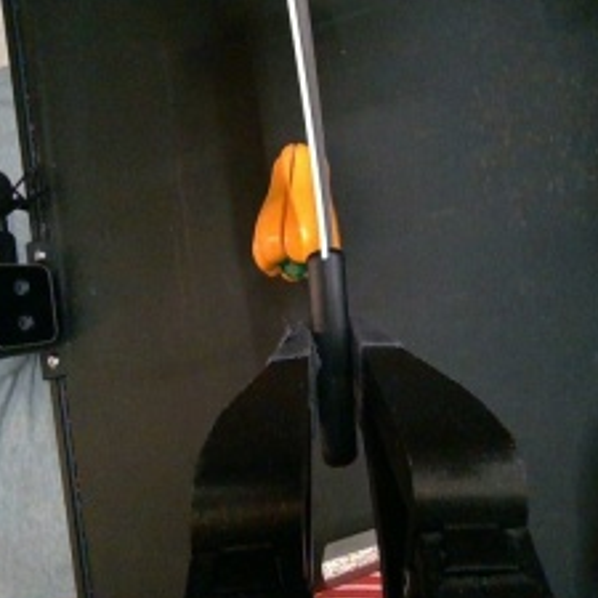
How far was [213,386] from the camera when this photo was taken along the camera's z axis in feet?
0.959

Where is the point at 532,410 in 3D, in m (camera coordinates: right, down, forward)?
(0.148, 0.053, 0.258)

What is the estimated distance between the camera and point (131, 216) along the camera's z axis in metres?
0.304

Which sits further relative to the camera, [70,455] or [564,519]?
[70,455]

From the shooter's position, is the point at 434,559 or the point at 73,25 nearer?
the point at 434,559

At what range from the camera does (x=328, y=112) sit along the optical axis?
0.926 ft

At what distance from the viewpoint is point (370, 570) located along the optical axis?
0.253 metres

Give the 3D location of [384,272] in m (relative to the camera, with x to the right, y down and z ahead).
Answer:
(0.056, -0.013, 0.275)

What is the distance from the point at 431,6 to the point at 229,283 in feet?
0.639

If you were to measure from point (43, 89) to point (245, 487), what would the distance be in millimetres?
337

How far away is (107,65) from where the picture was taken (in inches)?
12.14

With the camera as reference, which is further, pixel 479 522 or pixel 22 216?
pixel 22 216

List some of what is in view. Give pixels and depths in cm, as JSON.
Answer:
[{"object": "squash", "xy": [285, 211], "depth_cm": 23.8}]

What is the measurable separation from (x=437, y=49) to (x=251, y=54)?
0.127 metres

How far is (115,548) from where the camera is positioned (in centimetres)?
30.3

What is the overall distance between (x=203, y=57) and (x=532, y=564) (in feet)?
0.987

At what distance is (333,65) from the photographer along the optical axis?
0.282 meters

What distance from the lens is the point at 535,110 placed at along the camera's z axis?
0.259 meters
